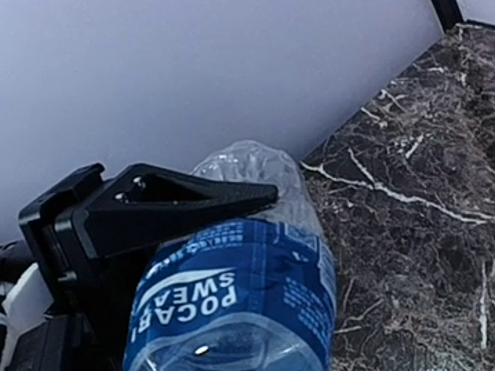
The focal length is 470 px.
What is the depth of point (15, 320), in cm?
16.4
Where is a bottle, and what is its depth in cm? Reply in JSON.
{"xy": [226, 357], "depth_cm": 12.0}
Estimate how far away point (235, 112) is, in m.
0.615
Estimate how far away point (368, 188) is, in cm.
53.5
